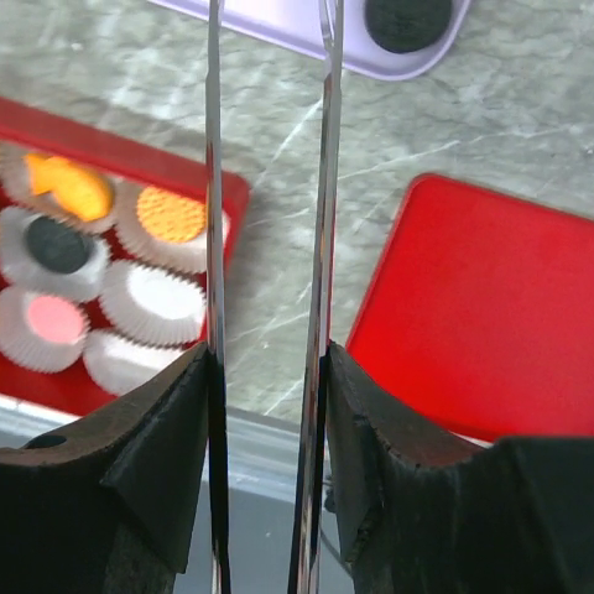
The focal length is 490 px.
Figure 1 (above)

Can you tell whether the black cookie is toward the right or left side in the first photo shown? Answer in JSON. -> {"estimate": "left"}
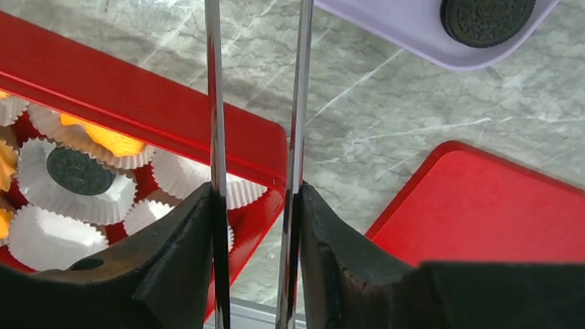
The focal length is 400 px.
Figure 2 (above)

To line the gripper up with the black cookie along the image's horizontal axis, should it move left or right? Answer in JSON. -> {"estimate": "right"}
